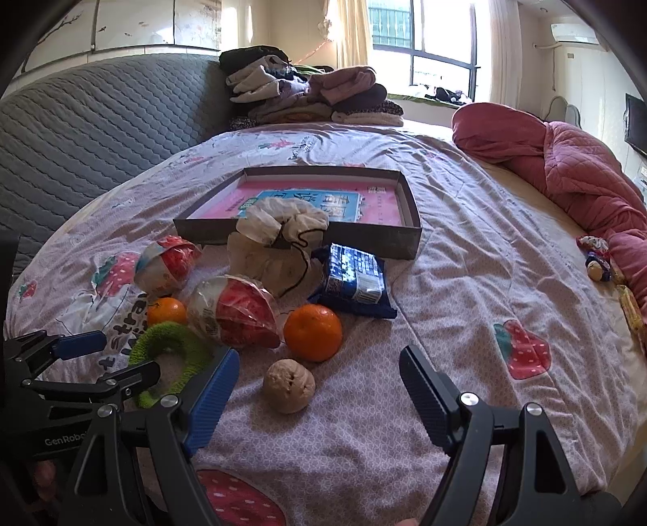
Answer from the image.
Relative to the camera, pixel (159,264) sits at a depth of 18.9 centimeters.
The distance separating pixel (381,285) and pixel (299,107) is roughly 136.8 centimeters.
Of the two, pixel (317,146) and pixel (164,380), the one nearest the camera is pixel (164,380).
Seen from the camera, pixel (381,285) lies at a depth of 19.3 centimeters.
